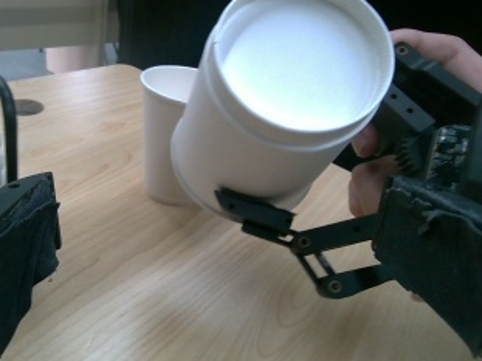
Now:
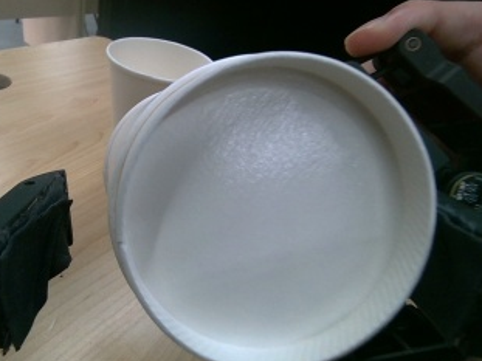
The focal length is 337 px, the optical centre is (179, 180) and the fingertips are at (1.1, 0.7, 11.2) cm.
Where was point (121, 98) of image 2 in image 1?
[154, 122]
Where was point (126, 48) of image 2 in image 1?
[158, 76]
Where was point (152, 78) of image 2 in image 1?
[183, 102]
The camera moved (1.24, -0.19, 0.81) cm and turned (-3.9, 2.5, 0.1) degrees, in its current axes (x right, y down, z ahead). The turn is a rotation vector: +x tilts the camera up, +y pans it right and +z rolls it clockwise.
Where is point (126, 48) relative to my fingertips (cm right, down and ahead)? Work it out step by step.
Same point in image 1: (158, 76)
Lens distortion: small
With the camera's turn undone = (158, 76) rotated by (3.9, -2.5, -0.1) degrees = (142, 50)
Parallax in x = 142 − 126 = 16 px
Pixels from centre = 142 − 179 = -37 px
Depth = (focal length × move right − pixels from centre × move ahead) ÷ parallax = (337 × 1.24 − (-37) × 0.81) ÷ 16 = (417.88 − (-29.97)) ÷ 16 = 447.85 ÷ 16 = 28.0 cm
Right of the camera = (x − centre x) × depth ÷ focal length = (126 − 179) × 28.0 ÷ 337 = -4.4 cm
Down from the camera = (y − centre y) × depth ÷ focal length = (48 − 180) × 28.0 ÷ 337 = -11.0 cm
From the fingertips = (right, down, depth) − fingertips = (-4.4, -11.0, 28.0) − (1.1, 0.7, 11.2) = (-5.5, -11.7, 16.8) cm
Between the fingers? no
